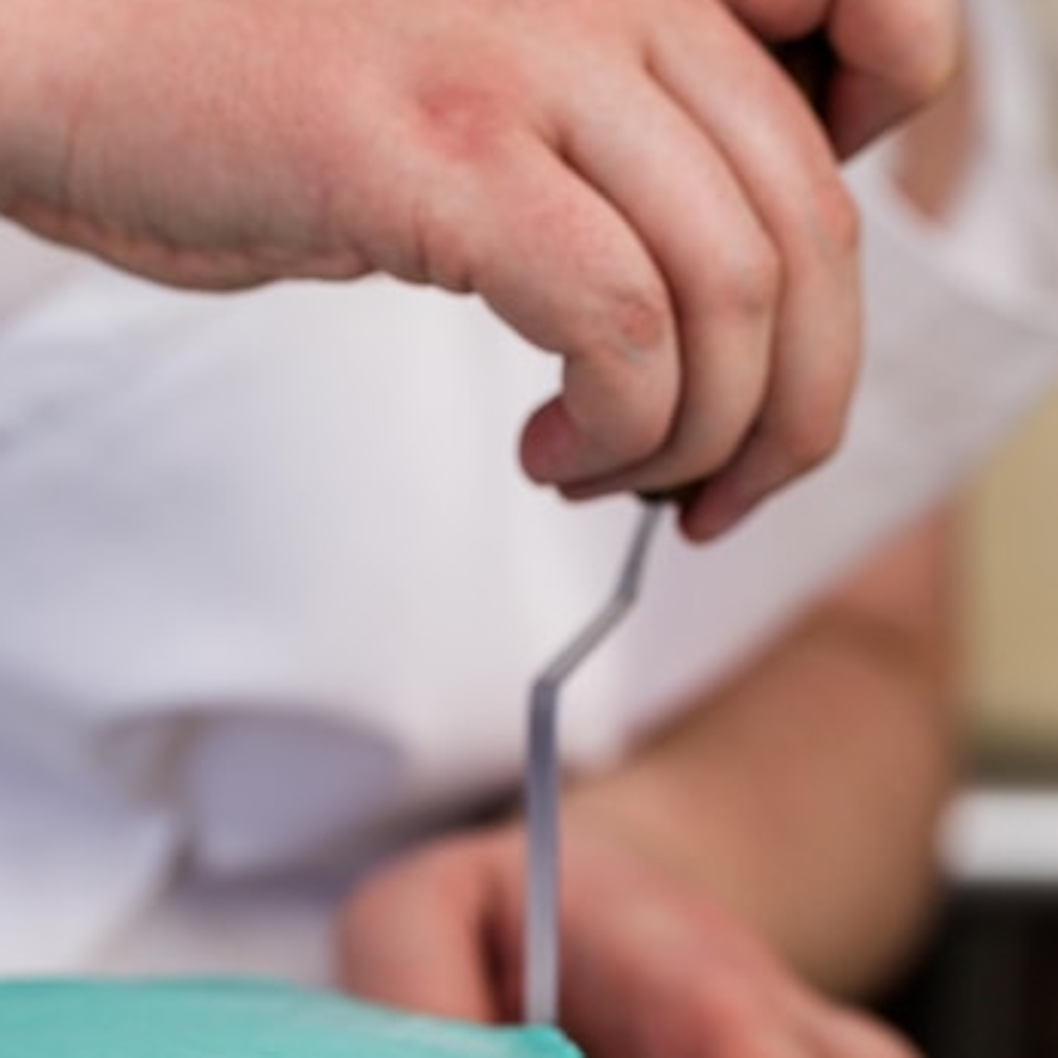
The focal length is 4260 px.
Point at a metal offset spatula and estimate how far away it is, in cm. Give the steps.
Pixel: (580, 647)
Endpoints: (525, 1013), (800, 44)
Apparent size = sqrt((800 - 525)^2 + (1013 - 44)^2) = 1007 px
Physical size: about 11.5 cm
Distance = focal length * physical size / apparent size = 4260 * 11.5 / 1007 = 48.6 cm
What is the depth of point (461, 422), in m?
0.61
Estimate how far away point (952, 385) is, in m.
0.66
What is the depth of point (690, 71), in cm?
42.9
